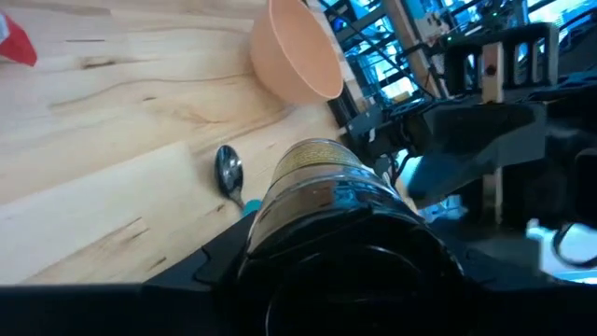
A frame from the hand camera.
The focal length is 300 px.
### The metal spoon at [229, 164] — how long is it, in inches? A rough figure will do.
2 inches

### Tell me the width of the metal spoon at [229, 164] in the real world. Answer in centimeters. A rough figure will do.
3 centimeters

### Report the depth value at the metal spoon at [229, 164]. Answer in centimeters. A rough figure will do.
29 centimeters

